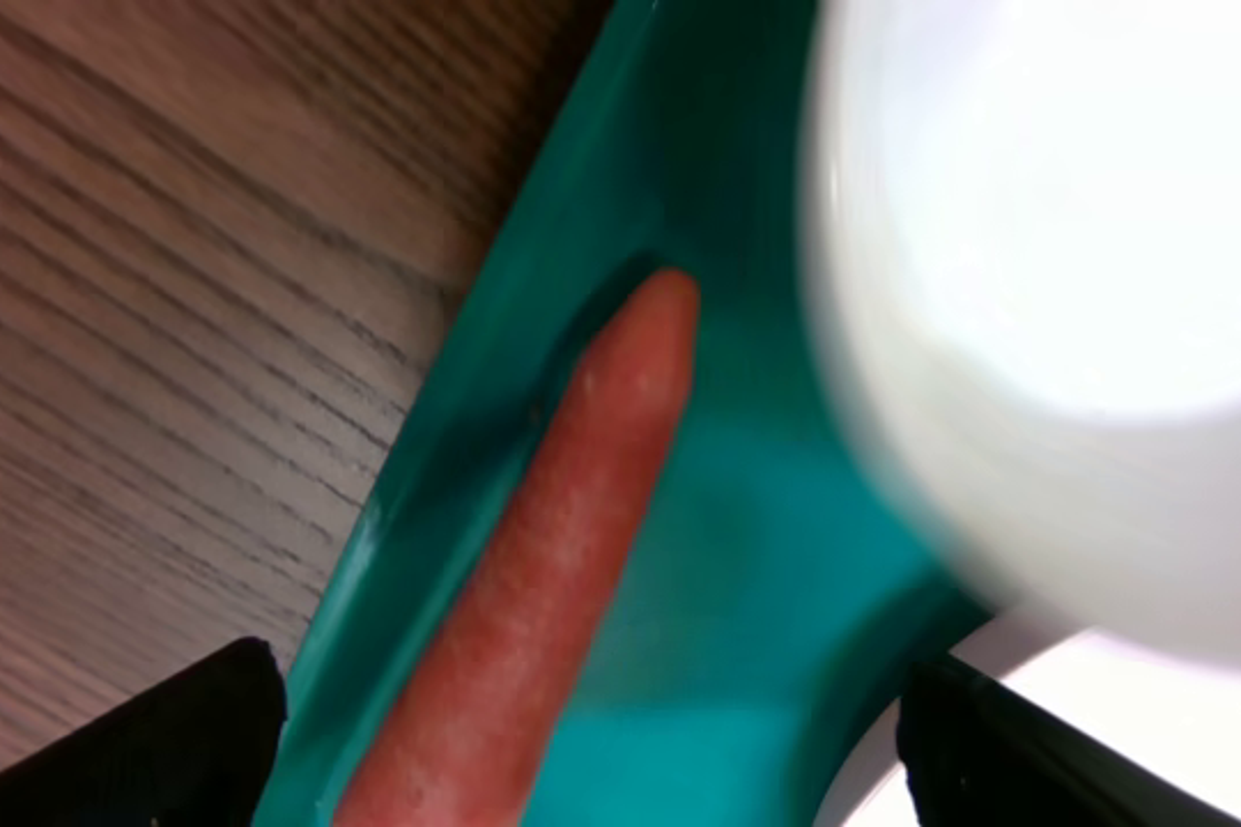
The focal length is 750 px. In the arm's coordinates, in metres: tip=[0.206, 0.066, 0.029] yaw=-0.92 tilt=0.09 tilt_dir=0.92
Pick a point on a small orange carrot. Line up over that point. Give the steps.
Small orange carrot: pixel (543, 573)
Going straight down, the gripper lands at: (589, 593)
Error right in the image ~ -0.008 m
Error up in the image ~ 0.003 m
Image right, in the arm's axes = (cos(yaw), sin(yaw)) = (cos(-0.92), sin(-0.92)) = (0.606, -0.796)
Image up, in the arm's axes = (-sin(yaw), cos(yaw)) = (0.796, 0.606)
Move = error right * image right + error up * image up = -0.008 * (0.606, -0.796) + 0.003 * (0.796, 0.606) = (-0.002, 0.008) m
Target = tip + move = (0.206, 0.066) + (-0.002, 0.008) = (0.204, 0.074) m
Length of the move = sqrt((-0.002)**2 + 0.008**2) = 0.008 m
Lined up before moving (within 0.02 m)? 0.008 < 0.02, so yes
